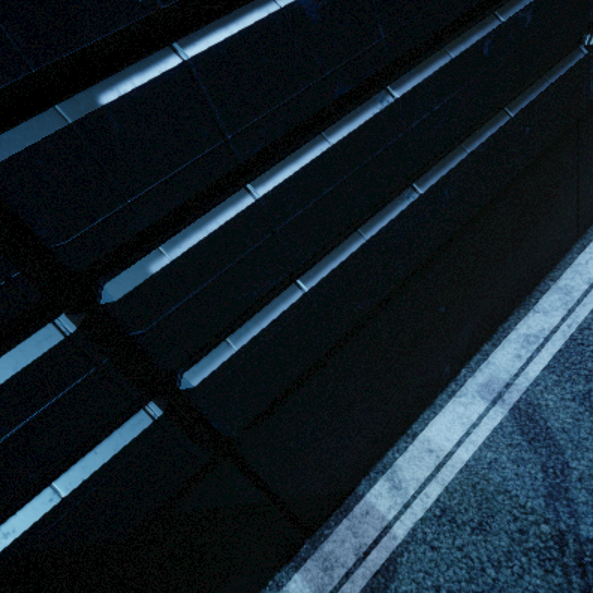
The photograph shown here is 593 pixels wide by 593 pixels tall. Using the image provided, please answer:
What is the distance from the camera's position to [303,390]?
4.72m

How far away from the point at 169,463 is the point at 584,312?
5.72 metres

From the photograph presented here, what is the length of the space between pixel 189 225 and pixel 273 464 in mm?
2643

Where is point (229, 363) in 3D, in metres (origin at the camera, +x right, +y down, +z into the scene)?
(-0.50, 0.53, 3.84)

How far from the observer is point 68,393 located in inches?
126

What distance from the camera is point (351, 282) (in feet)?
14.2

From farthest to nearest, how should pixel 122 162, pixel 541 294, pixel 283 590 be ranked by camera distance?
1. pixel 541 294
2. pixel 283 590
3. pixel 122 162

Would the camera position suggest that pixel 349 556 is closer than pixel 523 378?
Yes

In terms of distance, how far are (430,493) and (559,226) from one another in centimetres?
431

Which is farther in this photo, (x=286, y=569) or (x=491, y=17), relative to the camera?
(x=286, y=569)

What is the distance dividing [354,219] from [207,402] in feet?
6.29

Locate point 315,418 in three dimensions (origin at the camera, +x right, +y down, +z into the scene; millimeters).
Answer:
(216, 1276, 4958)

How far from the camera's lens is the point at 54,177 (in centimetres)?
279

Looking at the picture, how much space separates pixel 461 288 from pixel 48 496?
462cm

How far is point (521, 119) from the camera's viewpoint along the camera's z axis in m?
5.00

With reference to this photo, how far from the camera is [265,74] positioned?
326cm

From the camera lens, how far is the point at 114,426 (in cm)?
362

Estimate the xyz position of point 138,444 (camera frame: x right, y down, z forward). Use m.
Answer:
(-1.12, 1.08, 3.61)

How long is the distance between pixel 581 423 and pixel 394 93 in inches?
167

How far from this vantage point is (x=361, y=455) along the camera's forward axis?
566cm

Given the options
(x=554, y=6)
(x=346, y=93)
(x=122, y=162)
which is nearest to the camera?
(x=122, y=162)

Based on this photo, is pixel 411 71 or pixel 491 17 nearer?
pixel 411 71

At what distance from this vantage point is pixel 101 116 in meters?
2.82
